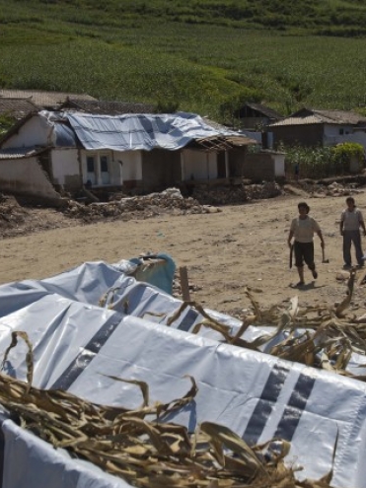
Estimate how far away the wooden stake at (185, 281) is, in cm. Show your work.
Edge pixels: (182, 266), (186, 301)
Physical size ≈ 32.3 cm
Apparent size = √((186 − 182)² + (301 − 266)²) = 35 px
Focal length ≈ 710 px
Depth = focal length × physical size / apparent size = 710 × 32.3 / 35 = 655.2 cm
